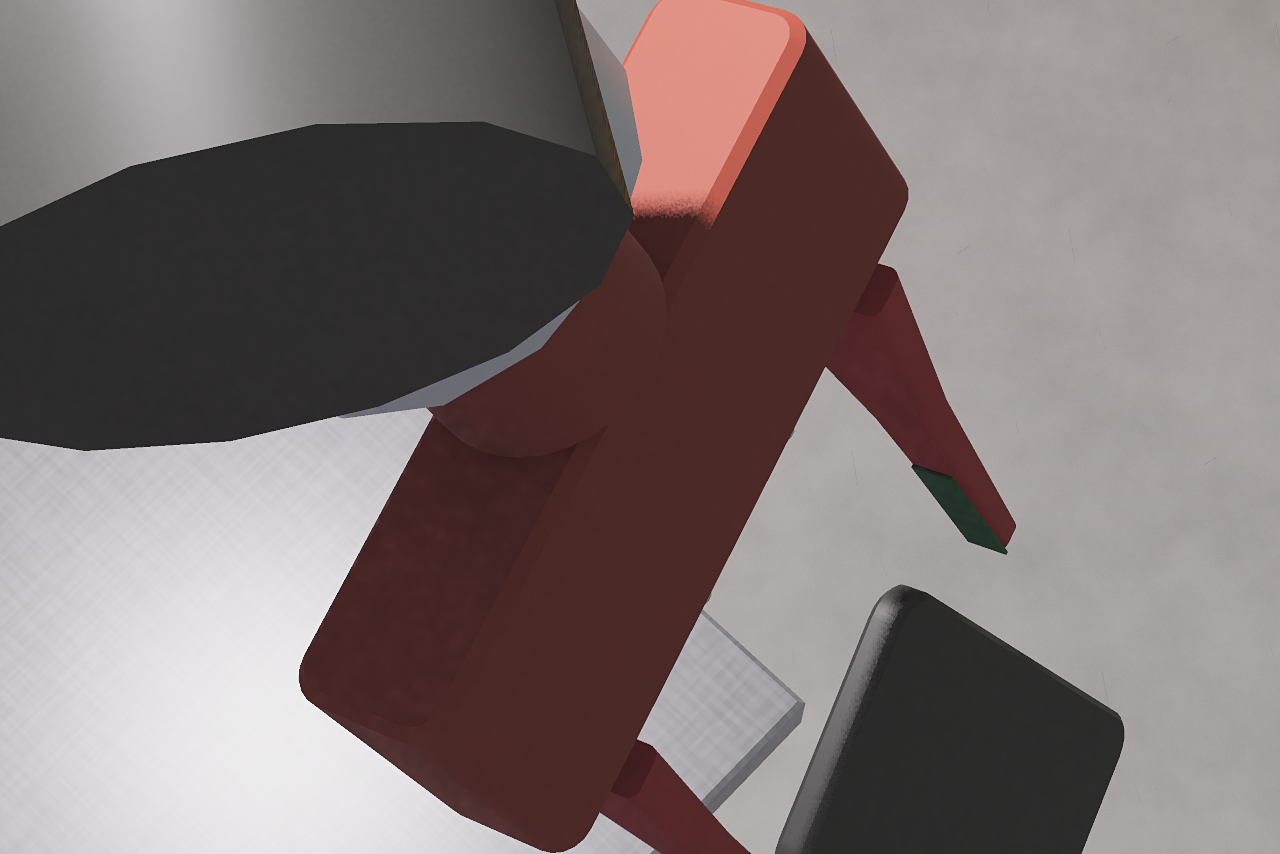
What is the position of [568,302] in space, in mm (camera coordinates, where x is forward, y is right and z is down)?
(445, -10, -17)

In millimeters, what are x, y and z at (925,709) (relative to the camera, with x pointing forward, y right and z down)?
(685, 61, 60)

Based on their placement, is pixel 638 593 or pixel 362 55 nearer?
pixel 362 55

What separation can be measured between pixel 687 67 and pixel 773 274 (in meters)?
0.039

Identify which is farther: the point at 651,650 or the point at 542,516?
the point at 651,650

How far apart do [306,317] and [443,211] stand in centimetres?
3.1

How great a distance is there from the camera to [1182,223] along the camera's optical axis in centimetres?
184.1

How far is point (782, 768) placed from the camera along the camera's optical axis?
5.678 ft

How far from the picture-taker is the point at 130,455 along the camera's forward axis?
1105 mm

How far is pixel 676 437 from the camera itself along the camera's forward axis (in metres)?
0.546

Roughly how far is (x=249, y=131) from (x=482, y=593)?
0.522 feet

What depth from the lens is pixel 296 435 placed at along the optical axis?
1108mm

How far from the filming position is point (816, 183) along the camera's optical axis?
560 millimetres

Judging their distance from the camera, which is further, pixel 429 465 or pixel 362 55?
pixel 429 465

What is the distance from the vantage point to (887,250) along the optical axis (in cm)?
183.4

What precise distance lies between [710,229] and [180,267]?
0.495 feet

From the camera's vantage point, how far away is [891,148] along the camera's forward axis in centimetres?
185.6

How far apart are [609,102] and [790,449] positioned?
1325mm

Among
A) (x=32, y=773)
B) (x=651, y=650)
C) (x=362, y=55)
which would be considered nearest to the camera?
(x=362, y=55)

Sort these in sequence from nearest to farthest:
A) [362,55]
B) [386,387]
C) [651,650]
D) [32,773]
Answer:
[362,55], [386,387], [651,650], [32,773]

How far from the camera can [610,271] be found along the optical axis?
0.505 metres

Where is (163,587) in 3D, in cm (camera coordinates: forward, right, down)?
(108.9, -16.1, 5.4)

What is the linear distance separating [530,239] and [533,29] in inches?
1.24
